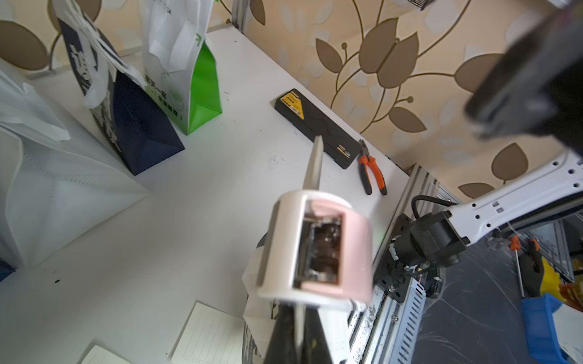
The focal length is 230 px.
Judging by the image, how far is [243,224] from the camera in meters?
0.42

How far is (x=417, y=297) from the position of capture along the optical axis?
1.489 feet

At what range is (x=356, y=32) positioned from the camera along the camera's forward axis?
60.9 centimetres

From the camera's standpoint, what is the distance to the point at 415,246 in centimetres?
43.6

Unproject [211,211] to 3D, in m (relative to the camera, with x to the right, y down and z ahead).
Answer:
(-0.143, 0.051, 0.412)

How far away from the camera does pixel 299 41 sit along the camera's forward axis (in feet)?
2.34

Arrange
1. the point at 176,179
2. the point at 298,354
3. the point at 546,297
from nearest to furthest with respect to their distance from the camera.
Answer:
the point at 298,354
the point at 176,179
the point at 546,297

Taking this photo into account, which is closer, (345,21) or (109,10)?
(109,10)

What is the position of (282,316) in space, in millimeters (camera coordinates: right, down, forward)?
(-3, 47, 84)

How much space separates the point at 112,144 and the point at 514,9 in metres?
0.76

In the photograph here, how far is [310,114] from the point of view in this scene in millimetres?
601

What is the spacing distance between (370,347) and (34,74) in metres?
0.77

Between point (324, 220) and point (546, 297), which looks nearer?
point (324, 220)

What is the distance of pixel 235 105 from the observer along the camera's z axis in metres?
0.56

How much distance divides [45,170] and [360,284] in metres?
0.32

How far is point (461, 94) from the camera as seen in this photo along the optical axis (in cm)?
54.6

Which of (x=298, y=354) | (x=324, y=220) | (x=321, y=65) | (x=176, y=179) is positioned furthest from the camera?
(x=321, y=65)

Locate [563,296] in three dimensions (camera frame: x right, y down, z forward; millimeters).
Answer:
(677, 268, 539)

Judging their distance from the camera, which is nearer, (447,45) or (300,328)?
(300,328)

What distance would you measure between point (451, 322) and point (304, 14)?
2.632 ft

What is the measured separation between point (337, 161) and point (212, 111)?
308 mm

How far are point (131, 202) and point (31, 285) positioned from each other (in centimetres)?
14.0

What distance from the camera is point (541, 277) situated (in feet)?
1.81
